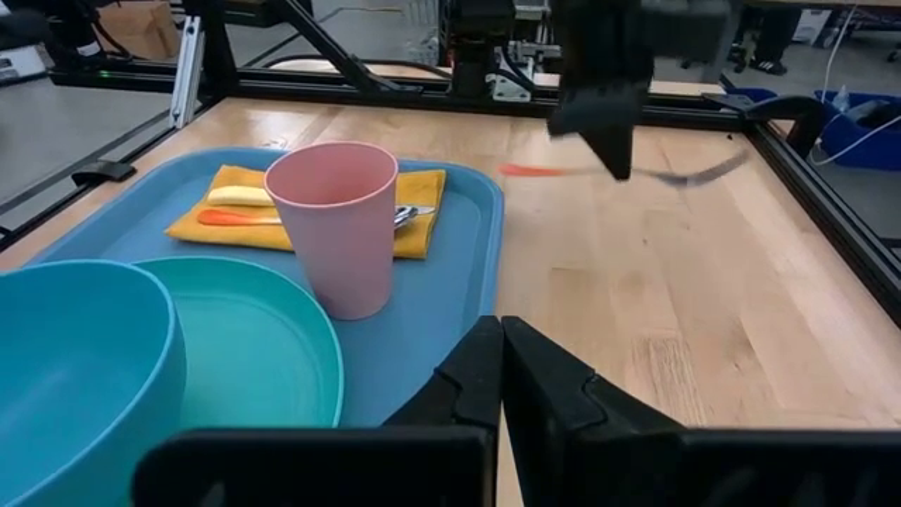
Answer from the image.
Q: whats the distance to the pink cup at (330, 180) from the gripper fingers
a. 228 millimetres b. 111 millimetres
A: a
Q: Tell me how far the end effector's fingertips are from the yellow napkin at (420, 185).
a. 352 millimetres b. 165 millimetres
A: a
